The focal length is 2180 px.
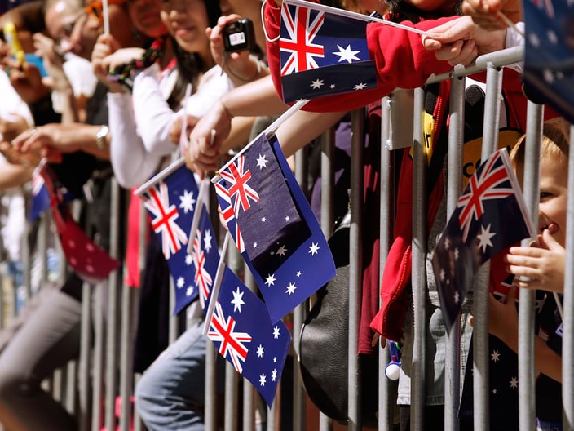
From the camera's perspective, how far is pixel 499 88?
4.71 m

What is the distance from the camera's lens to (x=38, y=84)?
973 centimetres

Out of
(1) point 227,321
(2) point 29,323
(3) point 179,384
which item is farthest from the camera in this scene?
(2) point 29,323

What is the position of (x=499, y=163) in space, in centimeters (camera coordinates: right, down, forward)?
(43, -10, 442)

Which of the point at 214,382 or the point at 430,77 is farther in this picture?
the point at 214,382

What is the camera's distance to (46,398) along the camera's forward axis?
30.9 feet

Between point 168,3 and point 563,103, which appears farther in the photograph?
point 168,3

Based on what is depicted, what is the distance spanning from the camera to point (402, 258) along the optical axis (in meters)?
5.34

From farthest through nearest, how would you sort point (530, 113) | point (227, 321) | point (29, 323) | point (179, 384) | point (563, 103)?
point (29, 323), point (179, 384), point (227, 321), point (530, 113), point (563, 103)

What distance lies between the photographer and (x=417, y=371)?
5.23 m

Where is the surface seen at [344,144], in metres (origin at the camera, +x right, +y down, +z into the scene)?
(0.17, -0.21, 6.26)

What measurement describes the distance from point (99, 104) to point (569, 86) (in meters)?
5.65

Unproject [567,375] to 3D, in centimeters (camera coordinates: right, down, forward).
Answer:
(55, 32, 431)

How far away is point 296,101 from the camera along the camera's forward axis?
5.39 m

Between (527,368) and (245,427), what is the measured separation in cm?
234

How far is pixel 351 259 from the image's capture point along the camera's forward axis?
5.76 meters

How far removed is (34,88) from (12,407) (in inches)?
57.8

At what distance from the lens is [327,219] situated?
20.1 ft

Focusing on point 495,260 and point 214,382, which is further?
point 214,382

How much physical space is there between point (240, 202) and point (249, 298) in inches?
14.9

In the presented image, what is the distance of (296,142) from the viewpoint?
596 centimetres

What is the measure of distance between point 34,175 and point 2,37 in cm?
143

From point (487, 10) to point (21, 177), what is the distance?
6395 mm
